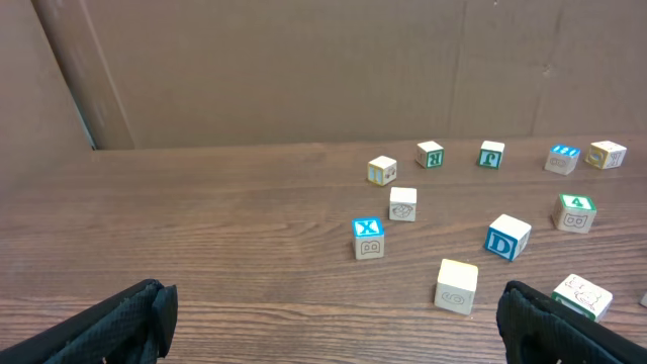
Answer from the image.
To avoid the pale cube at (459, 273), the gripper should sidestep left.
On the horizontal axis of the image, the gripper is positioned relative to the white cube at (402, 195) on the left.
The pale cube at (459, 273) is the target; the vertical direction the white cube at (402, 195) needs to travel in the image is down.
